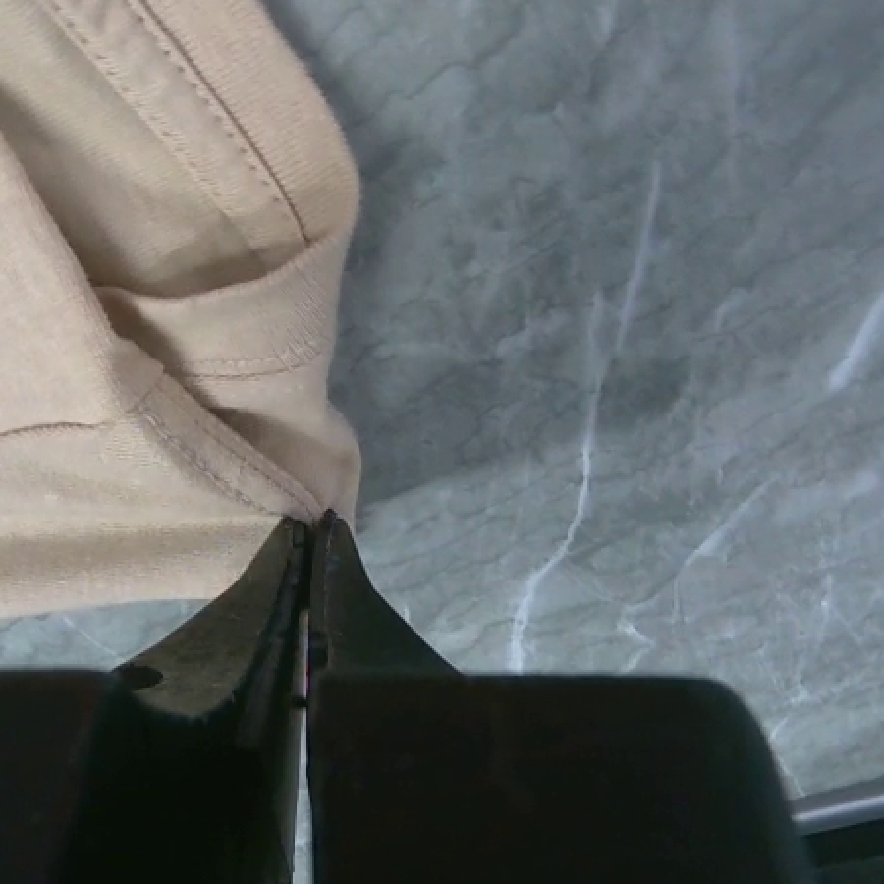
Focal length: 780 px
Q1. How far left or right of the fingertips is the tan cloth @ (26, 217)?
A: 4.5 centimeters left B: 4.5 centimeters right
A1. A: 4.5 centimeters left

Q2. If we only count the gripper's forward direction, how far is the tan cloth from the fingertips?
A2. 2.4 centimeters.

